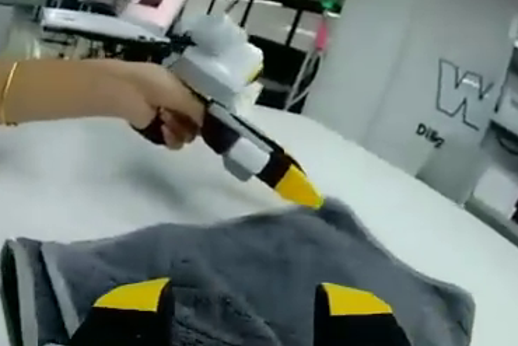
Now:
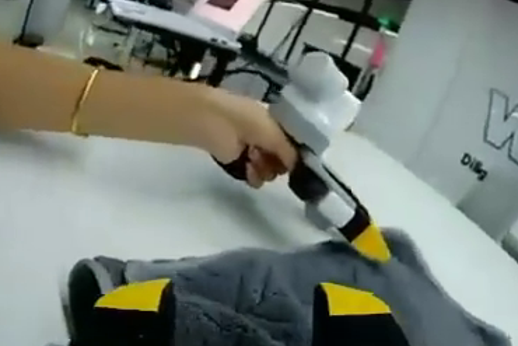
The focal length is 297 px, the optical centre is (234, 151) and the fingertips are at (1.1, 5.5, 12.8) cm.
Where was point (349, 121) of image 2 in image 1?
[253, 73]
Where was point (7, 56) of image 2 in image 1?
out of view
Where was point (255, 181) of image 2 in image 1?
[173, 143]
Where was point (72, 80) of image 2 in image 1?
out of view
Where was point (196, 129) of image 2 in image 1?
[107, 99]
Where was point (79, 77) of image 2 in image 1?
[2, 70]
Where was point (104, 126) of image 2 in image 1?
[28, 112]
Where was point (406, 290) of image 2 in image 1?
[345, 256]
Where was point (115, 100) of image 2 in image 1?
[34, 84]
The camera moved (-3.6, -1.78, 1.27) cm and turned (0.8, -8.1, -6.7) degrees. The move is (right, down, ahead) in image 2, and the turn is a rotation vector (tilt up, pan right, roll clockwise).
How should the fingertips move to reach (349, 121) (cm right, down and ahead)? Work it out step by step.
In image 1: (253, 73)
Lens distortion: too large to triangulate
Estimated depth ~ 24.7 cm
Right of the camera ~ 10.1 cm
Down from the camera ~ -2.7 cm
From the fingertips = (right, down, depth) - fingertips = (10.1, -2.7, 24.7) - (1.1, 5.5, 12.8) = (9.0, -8.2, 11.9) cm
Between the fingers? no
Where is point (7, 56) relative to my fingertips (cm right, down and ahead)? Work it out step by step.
In image 1: out of view, so can't triangulate
Estimated depth ~ 19.0 cm
Right of the camera ~ -19.6 cm
Down from the camera ~ -8.2 cm
From the fingertips = (right, down, depth) - fingertips = (-19.6, -8.2, 19.0) - (1.1, 5.5, 12.8) = (-20.7, -13.7, 6.2) cm
Between the fingers? no
